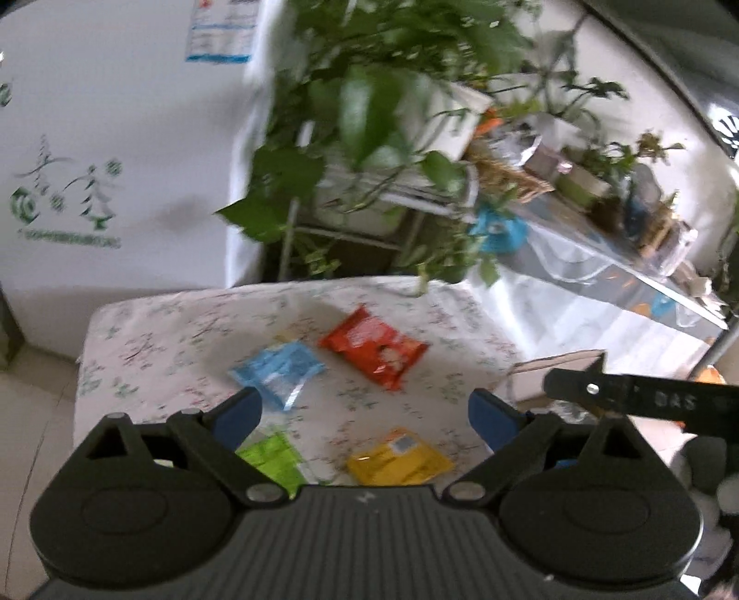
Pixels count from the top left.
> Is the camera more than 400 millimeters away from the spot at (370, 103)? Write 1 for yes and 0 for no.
0
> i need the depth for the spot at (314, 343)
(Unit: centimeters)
38.8 centimeters.
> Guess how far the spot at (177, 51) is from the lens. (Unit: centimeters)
21.0 centimeters.
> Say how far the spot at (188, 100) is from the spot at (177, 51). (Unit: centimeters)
5.4 centimeters.
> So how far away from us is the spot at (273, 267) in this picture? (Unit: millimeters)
702 millimeters.
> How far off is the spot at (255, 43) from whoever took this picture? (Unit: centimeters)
22.2 centimeters.
